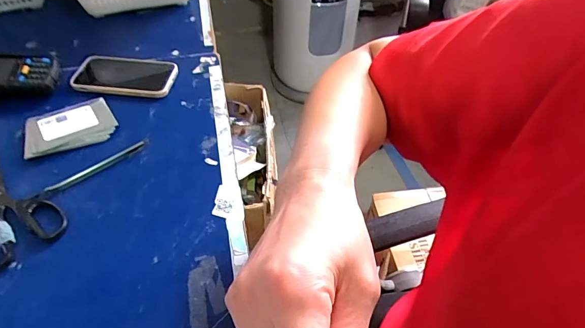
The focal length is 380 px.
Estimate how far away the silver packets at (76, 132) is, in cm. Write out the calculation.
Opposite edges: (23, 144), (116, 119)
Real size ≈ 13.3 cm
Apparent size = sqrt((116 - 23)^2 + (144 - 119)^2) = 96 px
Distance from the camera = focal length * real size / apparent size = 380 * 13.3 / 96 = 52.6 cm
